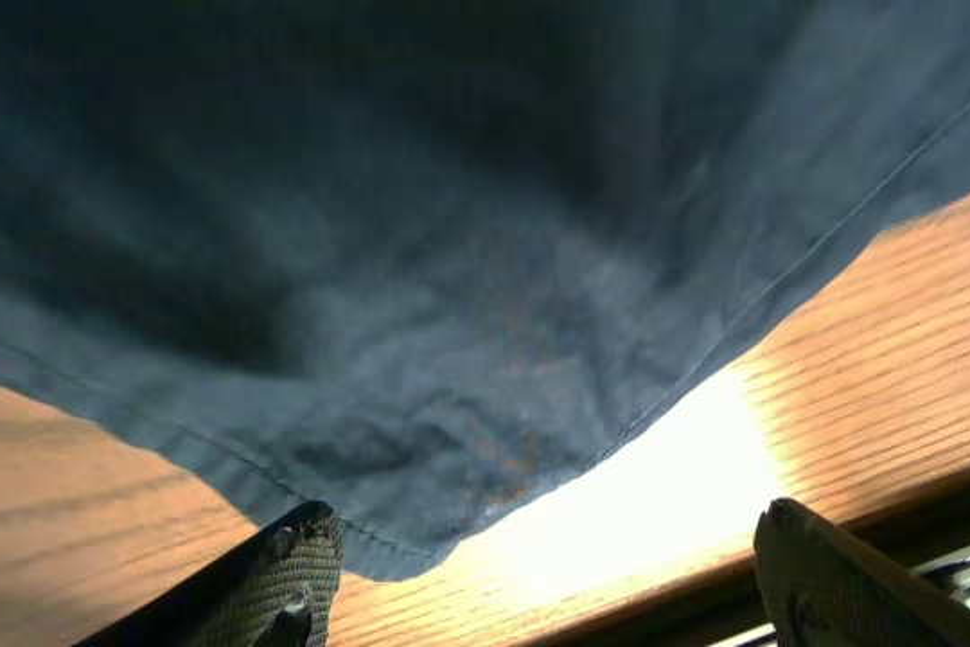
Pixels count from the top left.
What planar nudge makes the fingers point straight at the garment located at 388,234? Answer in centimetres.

left: 3.3 and up: 3.6

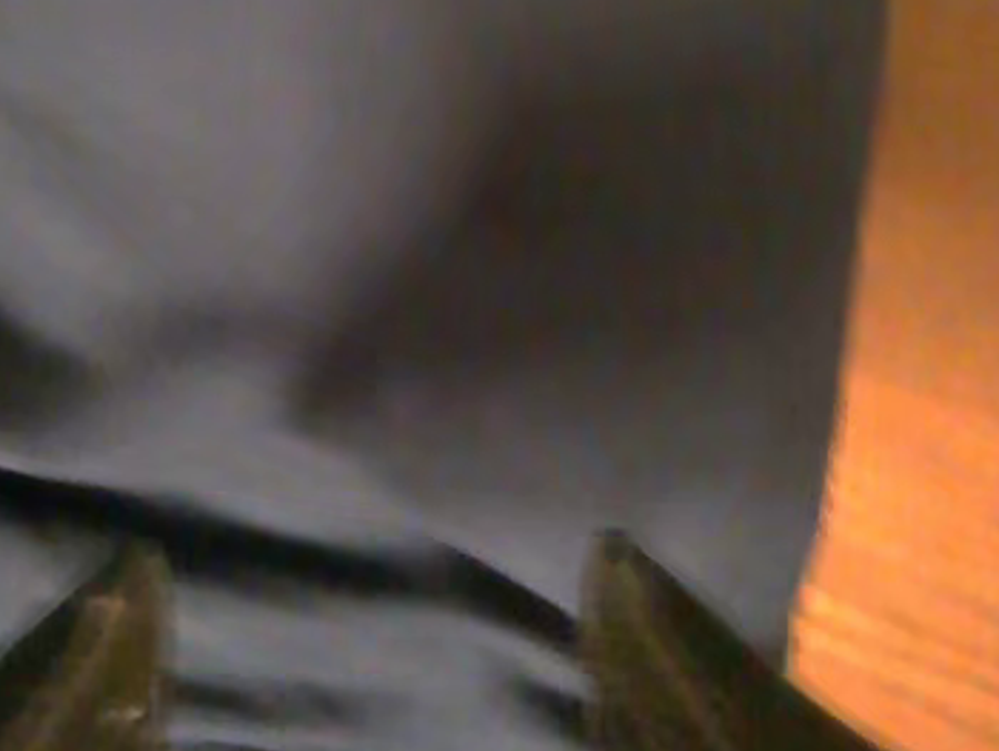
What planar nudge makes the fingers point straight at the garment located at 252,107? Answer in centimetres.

left: 2.3 and up: 2.5

